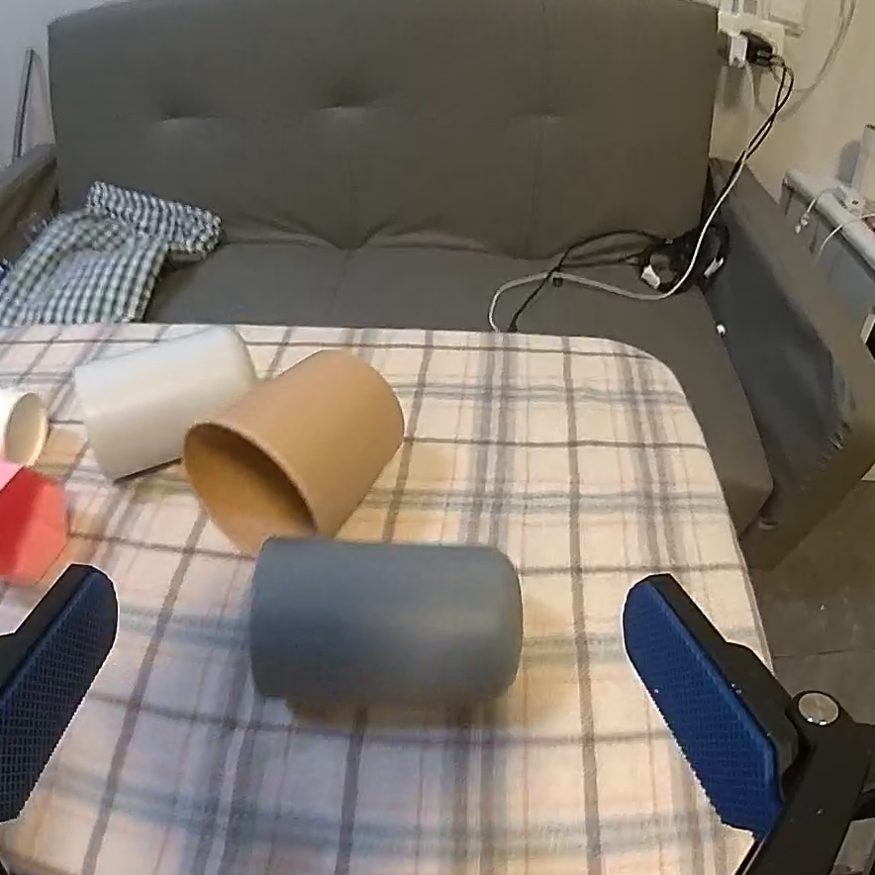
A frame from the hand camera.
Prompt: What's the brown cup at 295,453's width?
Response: around 7.7 centimetres

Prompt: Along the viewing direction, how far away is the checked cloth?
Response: around 82.8 centimetres

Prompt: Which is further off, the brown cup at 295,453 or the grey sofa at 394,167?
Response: the grey sofa

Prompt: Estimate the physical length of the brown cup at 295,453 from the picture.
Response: around 11.7 centimetres

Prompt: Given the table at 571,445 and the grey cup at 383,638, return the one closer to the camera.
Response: the grey cup

